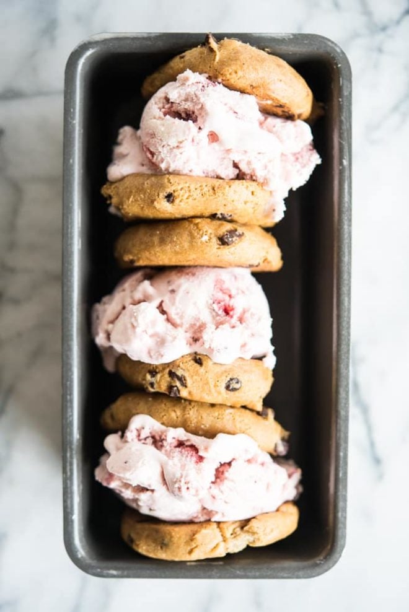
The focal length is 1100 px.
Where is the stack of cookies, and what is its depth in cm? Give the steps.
Pixel: (201, 302)
Edge pixels: (186, 559), (215, 42)
Size in the image = √((215 − 186)² + (559 − 42)²) = 518 px
True size ≈ 21.4 cm
Distance = focal length × true size ÷ size in the image = 1100 × 21.4 ÷ 518 = 45.4 cm
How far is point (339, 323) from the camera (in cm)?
45.0
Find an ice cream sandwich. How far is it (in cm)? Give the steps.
Pixel: (209, 153)
Edge pixels: (114, 153), (316, 153)
Size in the image = 316 − 114 = 202 px
True size ≈ 8.3 cm
Distance = focal length × true size ÷ size in the image = 1100 × 8.3 ÷ 202 = 45.2 cm
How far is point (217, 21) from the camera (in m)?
0.52
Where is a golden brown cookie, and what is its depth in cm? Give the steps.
Pixel: (197, 417)
Edge pixels: (108, 406), (287, 432)
Size in the image = √((287 − 108)² + (432 − 406)²) = 181 px
True size ≈ 7.6 cm
Distance = focal length × true size ÷ size in the image = 1100 × 7.6 ÷ 181 = 46.2 cm
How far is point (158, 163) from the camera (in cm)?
45.1
